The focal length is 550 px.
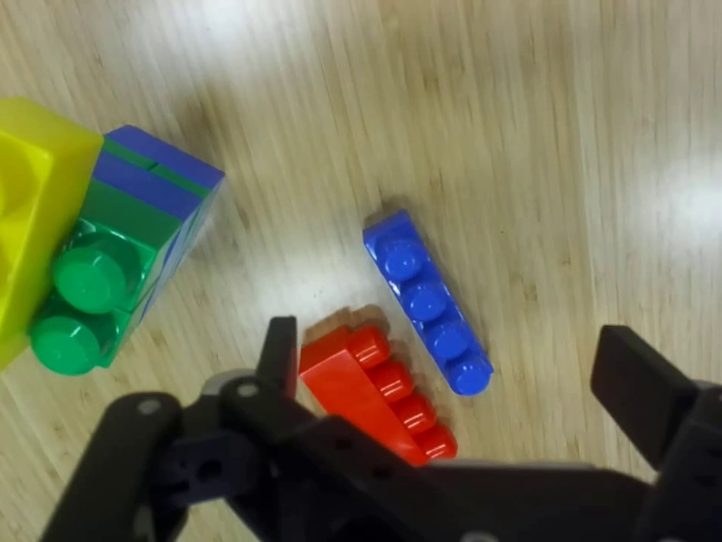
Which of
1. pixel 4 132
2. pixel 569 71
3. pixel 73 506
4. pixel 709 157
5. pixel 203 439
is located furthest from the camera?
pixel 709 157

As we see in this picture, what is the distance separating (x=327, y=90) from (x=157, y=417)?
0.253 meters

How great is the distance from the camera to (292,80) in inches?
12.43

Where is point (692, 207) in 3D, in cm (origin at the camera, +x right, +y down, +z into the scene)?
(20.7, -4.0, 35.0)

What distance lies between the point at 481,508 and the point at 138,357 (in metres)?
0.357

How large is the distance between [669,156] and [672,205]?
3.1 cm

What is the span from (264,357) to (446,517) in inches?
2.65

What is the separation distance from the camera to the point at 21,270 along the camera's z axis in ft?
0.579

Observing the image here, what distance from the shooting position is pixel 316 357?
1.197ft

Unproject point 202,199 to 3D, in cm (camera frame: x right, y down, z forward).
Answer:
(-8.2, -3.7, 28.4)

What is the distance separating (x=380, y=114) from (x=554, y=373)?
0.221m

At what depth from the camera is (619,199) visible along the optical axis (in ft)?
1.140

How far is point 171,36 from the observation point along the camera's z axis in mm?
305

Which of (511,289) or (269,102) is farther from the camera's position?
(511,289)

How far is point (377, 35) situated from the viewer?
0.307 meters

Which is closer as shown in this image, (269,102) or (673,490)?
(673,490)

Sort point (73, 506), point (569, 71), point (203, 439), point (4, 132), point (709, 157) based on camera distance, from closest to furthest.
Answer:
point (73, 506)
point (203, 439)
point (4, 132)
point (569, 71)
point (709, 157)

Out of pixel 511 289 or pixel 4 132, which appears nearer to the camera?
pixel 4 132

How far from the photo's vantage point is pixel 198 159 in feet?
1.070

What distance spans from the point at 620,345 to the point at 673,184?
243 millimetres

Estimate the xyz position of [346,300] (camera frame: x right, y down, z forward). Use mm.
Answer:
(-10, 20, 373)

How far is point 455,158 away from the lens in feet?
1.101

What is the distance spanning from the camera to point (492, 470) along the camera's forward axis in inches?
3.69
